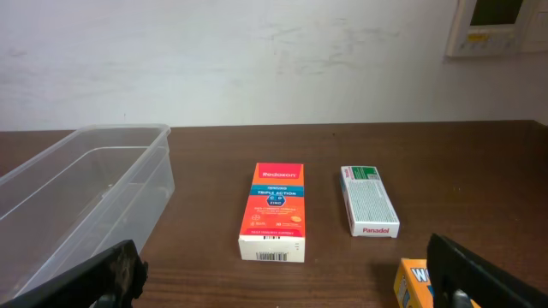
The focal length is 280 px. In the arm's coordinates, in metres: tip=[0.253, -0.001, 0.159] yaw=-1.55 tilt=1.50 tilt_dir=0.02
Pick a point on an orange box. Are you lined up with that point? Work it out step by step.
Orange box: at (271, 240)
Where the gripper would land if lowered vertically: below the image
Gap right in the image ≈ -0.005 m
Gap up in the image ≈ 0.138 m
Image right, in the arm's axes = (cos(yaw), sin(yaw)) = (cos(-1.55), sin(-1.55)) = (0.021, -1.000)
Image up, in the arm's axes = (-sin(yaw), cos(yaw)) = (1.000, 0.021)
Move = gap right * image right + gap up * image up = -0.005 * (0.021, -1.000) + 0.138 * (1.000, 0.021) = (0.138, 0.008) m
Goal = tip + move = (0.253, -0.001) + (0.138, 0.008) = (0.391, 0.007) m
Distance to move = sqrt(0.138^2 + 0.008^2) = 0.138 m
Lined up (within 0.02 m)? 0.138 >= 0.02, so no
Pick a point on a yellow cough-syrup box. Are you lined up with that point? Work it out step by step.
Yellow cough-syrup box: at (413, 290)
Where the gripper would land if lowered vertically: below the image
Gap right in the image ≈ 0.112 m
Gap up in the image ≈ 0.076 m
Image right, in the arm's axes = (cos(yaw), sin(yaw)) = (cos(-1.55), sin(-1.55)) = (0.021, -1.000)
Image up, in the arm's axes = (-sin(yaw), cos(yaw)) = (1.000, 0.021)
Move = gap right * image right + gap up * image up = 0.112 * (0.021, -1.000) + 0.076 * (1.000, 0.021) = (0.078, -0.110) m
Goal = tip + move = (0.253, -0.001) + (0.078, -0.110) = (0.331, -0.111) m
Distance to move = sqrt(0.078^2 + (-0.110)^2) = 0.135 m
Lined up (within 0.02 m)? 0.135 >= 0.02, so no
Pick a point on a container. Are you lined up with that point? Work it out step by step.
Container: at (84, 196)
Where the gripper would land if lowered vertically: below the image
Gap right in the image ≈ -0.275 m
Gap up in the image ≈ 0.250 m
Image right, in the arm's axes = (cos(yaw), sin(yaw)) = (cos(-1.55), sin(-1.55)) = (0.021, -1.000)
Image up, in the arm's axes = (-sin(yaw), cos(yaw)) = (1.000, 0.021)
Move = gap right * image right + gap up * image up = -0.275 * (0.021, -1.000) + 0.250 * (1.000, 0.021) = (0.244, 0.280) m
Goal = tip + move = (0.253, -0.001) + (0.244, 0.280) = (0.497, 0.279) m
Distance to move = sqrt(0.244^2 + 0.280^2) = 0.371 m
Lined up (within 0.02 m)? 0.371 >= 0.02, so no
